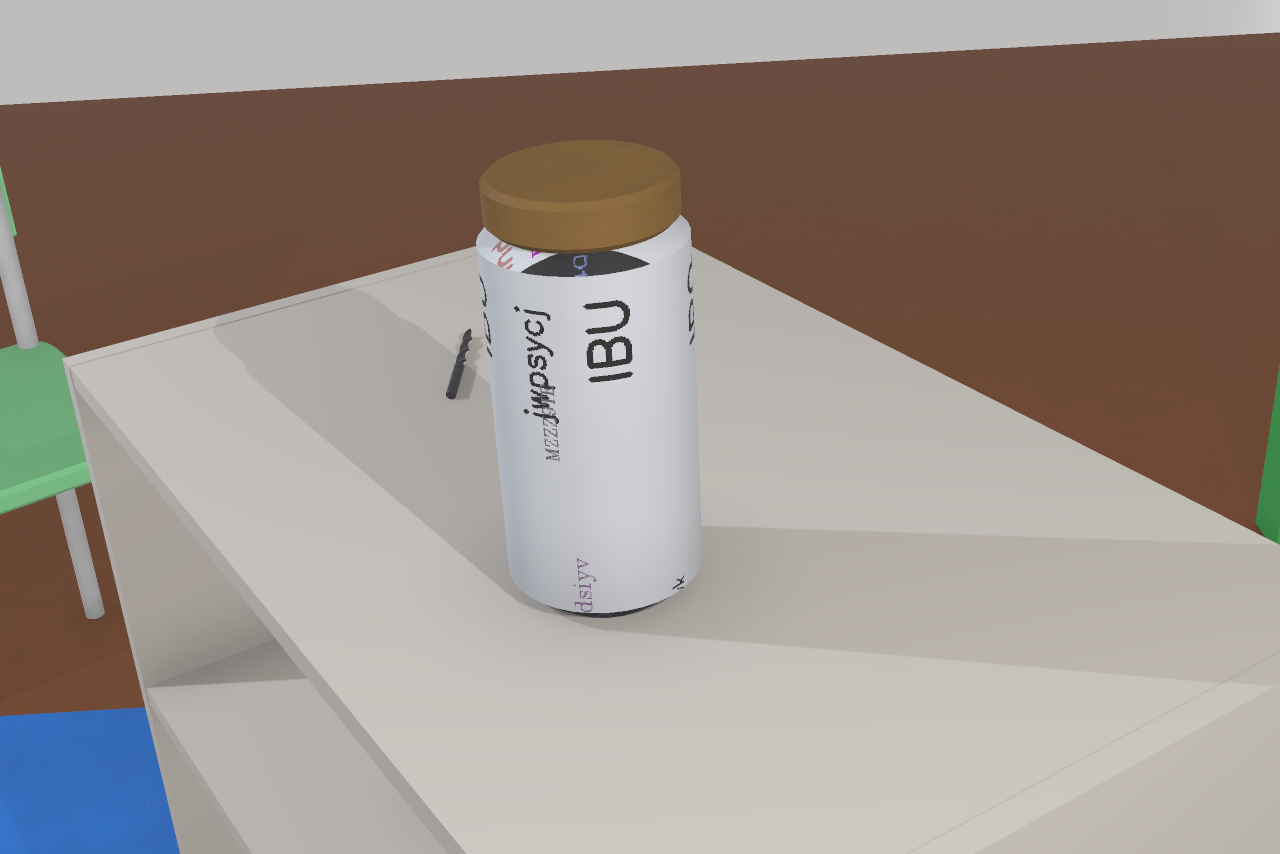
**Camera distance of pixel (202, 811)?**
81.6 centimeters

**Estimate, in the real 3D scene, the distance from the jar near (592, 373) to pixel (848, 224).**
341.8 centimeters

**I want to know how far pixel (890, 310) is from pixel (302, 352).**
276.5 centimeters

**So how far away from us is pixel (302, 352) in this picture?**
69.3 centimeters

